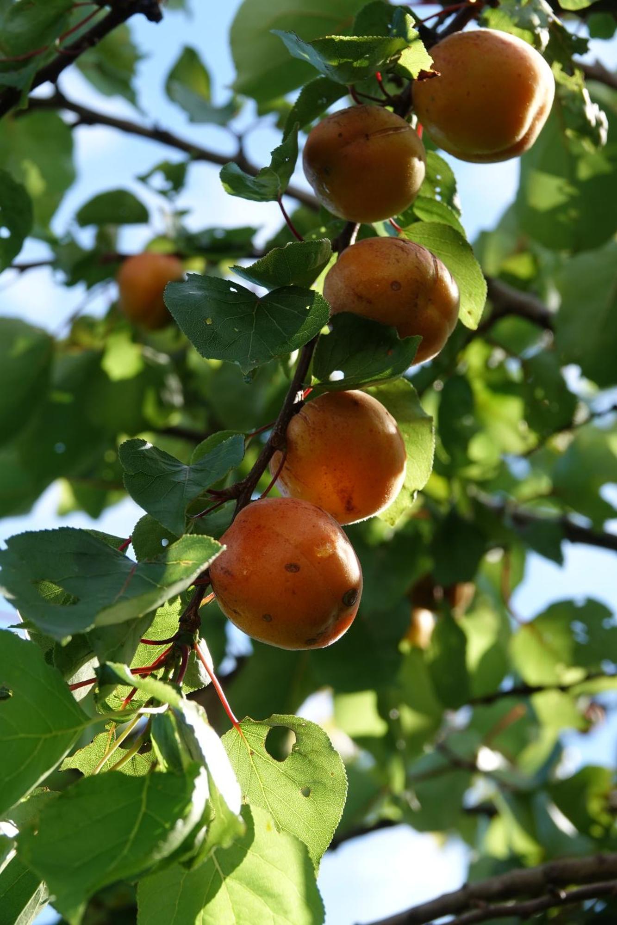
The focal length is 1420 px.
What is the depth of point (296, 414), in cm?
45.7
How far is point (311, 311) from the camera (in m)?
0.43
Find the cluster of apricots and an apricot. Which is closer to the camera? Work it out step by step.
Cluster of apricots: at (373, 283), depth ≈ 45.4 cm
Apricot: at (288, 573), depth ≈ 40.7 cm
Compare the depths: 40.7 < 45.4
Answer: apricot
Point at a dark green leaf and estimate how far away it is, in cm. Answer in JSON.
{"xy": [113, 831], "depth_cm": 36.1}
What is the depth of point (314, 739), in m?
0.45
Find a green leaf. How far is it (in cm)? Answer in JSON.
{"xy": [245, 318], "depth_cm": 43.4}
